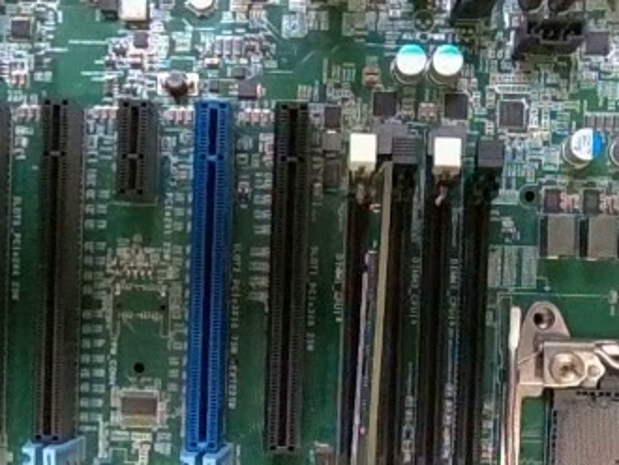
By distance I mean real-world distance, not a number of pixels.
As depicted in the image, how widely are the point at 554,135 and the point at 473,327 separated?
5.5 centimetres

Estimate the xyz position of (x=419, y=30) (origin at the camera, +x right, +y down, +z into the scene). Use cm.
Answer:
(2.9, -5.3, 20.4)

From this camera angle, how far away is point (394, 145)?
18.2 centimetres

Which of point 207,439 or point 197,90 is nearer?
point 207,439

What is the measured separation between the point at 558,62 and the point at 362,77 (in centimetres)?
5.2

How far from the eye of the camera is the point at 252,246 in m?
0.20

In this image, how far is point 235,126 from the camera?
0.662ft

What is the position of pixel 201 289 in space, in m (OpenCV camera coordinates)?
(-0.028, 0.015, 0.188)

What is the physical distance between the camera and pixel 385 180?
193mm

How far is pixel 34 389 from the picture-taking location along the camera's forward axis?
0.19 m

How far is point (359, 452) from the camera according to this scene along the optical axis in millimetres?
188

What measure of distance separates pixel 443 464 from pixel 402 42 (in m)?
0.11

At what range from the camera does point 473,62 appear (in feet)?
0.67

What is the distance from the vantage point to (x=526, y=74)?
0.20m

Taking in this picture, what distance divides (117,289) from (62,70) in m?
0.06

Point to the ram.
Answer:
(376, 360)

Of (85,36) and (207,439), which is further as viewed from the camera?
(85,36)
